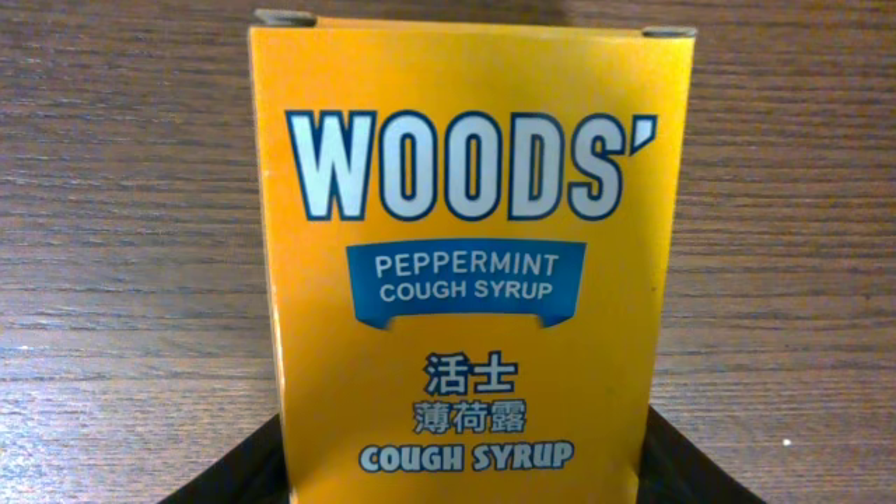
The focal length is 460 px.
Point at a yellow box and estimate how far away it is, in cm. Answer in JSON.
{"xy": [471, 142], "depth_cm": 5.7}
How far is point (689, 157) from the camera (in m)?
0.103
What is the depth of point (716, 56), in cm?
9.9
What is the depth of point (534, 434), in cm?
6.6
